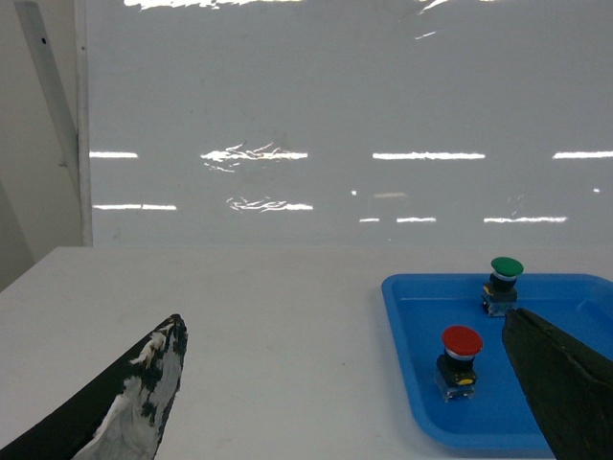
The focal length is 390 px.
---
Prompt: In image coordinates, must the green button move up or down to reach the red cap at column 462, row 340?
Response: down

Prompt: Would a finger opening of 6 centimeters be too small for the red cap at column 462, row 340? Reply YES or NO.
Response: NO

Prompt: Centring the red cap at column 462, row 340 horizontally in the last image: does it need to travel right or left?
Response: left

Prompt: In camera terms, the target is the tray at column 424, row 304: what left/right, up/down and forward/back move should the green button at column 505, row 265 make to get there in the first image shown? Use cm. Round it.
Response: 9 centimeters left / 6 centimeters down / 5 centimeters forward

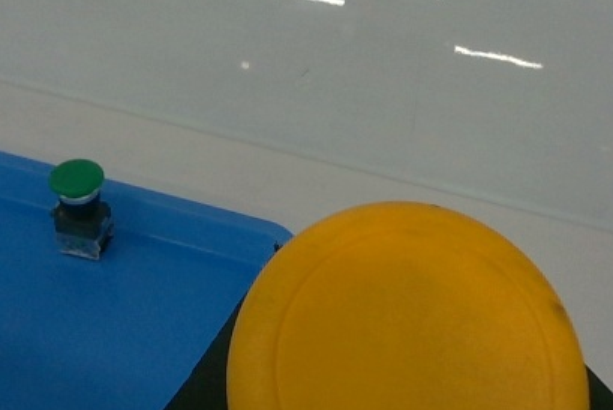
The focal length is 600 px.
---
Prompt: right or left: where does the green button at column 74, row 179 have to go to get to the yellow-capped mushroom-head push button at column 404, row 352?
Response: right

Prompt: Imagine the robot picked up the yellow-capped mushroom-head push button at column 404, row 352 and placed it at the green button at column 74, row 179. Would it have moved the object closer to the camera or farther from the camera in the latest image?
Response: farther

